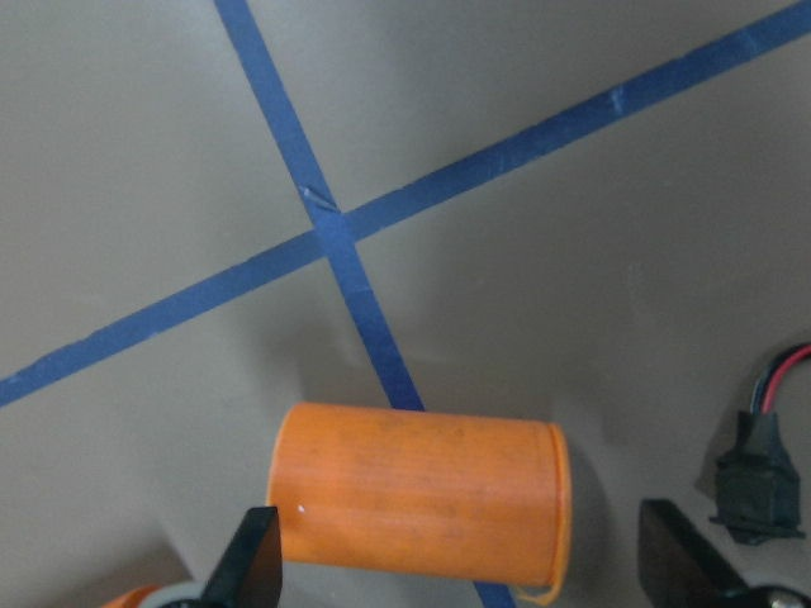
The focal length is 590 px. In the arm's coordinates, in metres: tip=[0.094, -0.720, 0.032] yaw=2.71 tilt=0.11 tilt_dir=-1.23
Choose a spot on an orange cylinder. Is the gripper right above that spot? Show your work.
Orange cylinder: at (460, 497)
Spot straight below the gripper: (454, 516)
Gap right in the picture ≈ 0.002 m
Gap up in the picture ≈ 0.006 m
Picture right, in the arm's axes = (cos(yaw), sin(yaw)) = (cos(2.71), sin(2.71)) = (-0.908, 0.418)
Picture up, in the arm's axes = (-sin(yaw), cos(yaw)) = (-0.418, -0.908)
Move = gap right · picture right + gap up · picture up = 0.002 · (-0.908, 0.418) + 0.006 · (-0.418, -0.908) = (-0.004, -0.005) m
Target = tip + move = (0.094, -0.720) + (-0.004, -0.005) = (0.090, -0.725) m
Length of the move = √((-0.004)² + (-0.005)²) = 0.006 m
Lined up (within 0.02 m)? 0.006 < 0.02, so yes
